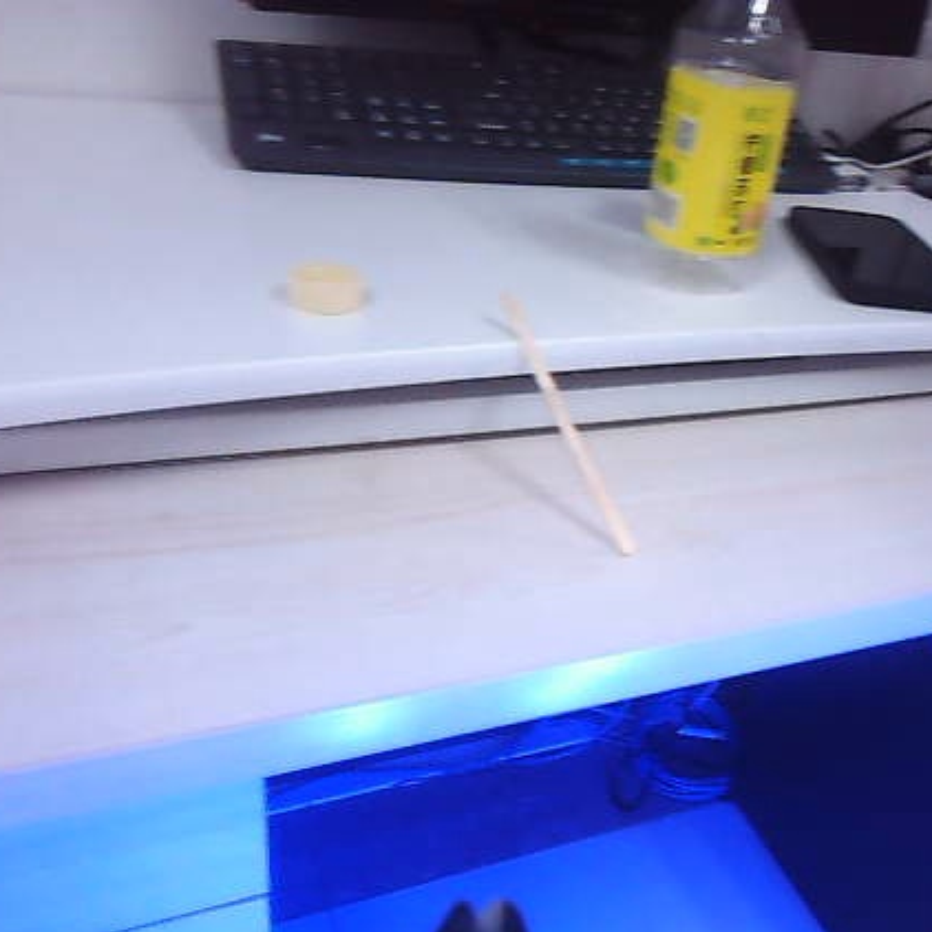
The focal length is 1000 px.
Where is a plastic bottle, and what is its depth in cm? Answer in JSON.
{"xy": [729, 100], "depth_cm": 50.5}
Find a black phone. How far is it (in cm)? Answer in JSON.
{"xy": [871, 255], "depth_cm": 62.6}
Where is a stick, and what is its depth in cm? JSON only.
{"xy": [517, 321], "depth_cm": 49.2}
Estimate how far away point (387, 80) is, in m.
0.72
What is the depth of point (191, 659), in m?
0.35
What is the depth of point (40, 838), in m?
0.53
